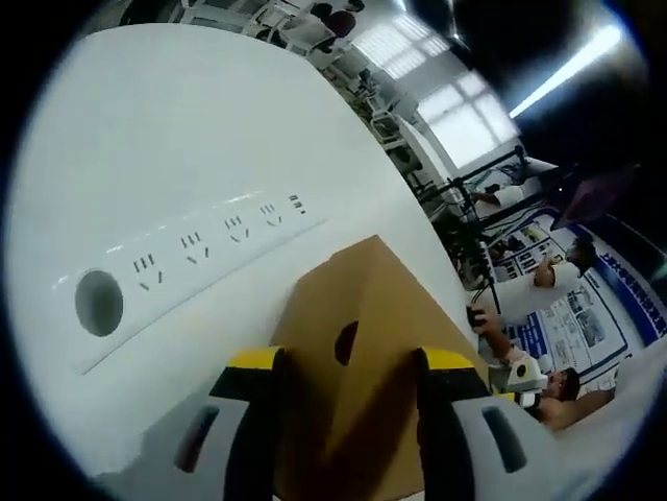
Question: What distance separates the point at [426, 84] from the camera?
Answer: 3.356 metres

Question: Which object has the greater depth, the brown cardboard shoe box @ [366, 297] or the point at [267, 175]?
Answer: the point at [267, 175]

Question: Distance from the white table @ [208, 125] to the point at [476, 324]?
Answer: 0.772 metres

